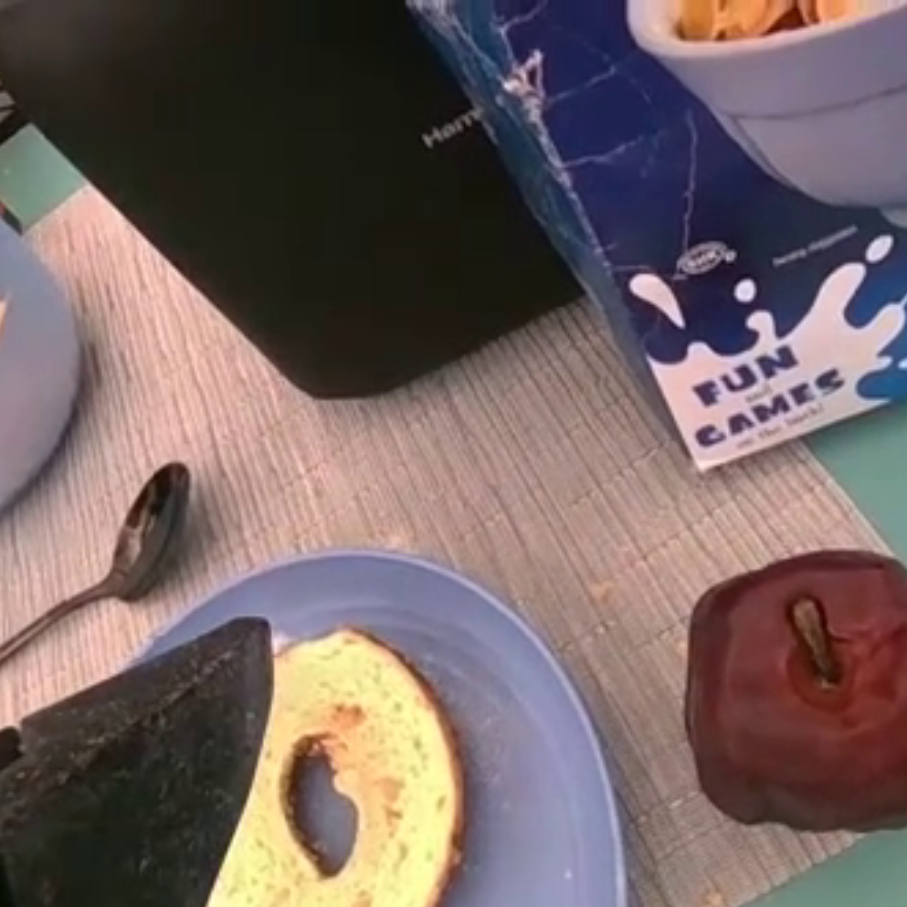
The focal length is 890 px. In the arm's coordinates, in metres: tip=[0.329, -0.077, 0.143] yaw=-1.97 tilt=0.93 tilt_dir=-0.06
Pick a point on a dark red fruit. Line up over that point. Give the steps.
Dark red fruit: pixel (820, 694)
Where the gripper would land: (731, 771)
Offset right in the picture ≈ 0.020 m
Offset up in the picture ≈ 0.013 m
Picture right, in the arm's axes = (cos(yaw), sin(yaw)) = (cos(-1.97), sin(-1.97)) = (-0.389, -0.921)
Picture up, in the arm's axes = (-sin(yaw), cos(yaw)) = (0.921, -0.389)
Move = offset right * picture right + offset up * picture up = 0.020 * (-0.389, -0.921) + 0.013 * (0.921, -0.389) = (0.004, -0.023) m
New position = tip + move = (0.329, -0.077) + (0.004, -0.023) = (0.333, -0.100) m
Distance to move = sqrt(0.004^2 + (-0.023)^2) = 0.023 m
Already lined up (within 0.02 m)? 0.023 >= 0.02, so no
